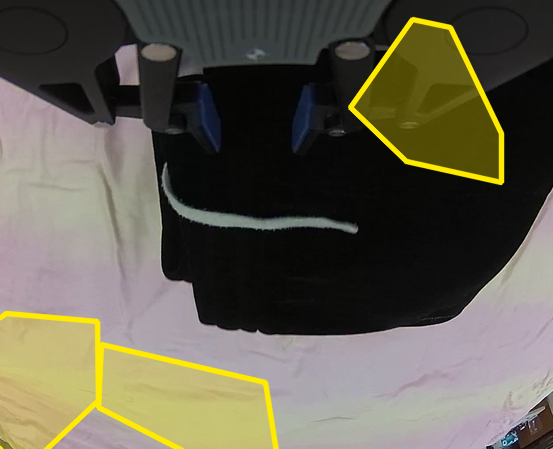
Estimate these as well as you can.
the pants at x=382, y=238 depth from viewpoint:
20.5cm.
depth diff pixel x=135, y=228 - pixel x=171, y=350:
-11.1cm.
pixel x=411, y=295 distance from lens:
23.2cm.
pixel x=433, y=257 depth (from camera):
21.8cm.
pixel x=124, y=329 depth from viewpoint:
35.8cm.
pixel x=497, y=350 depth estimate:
49.1cm.
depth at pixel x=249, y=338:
38.5cm.
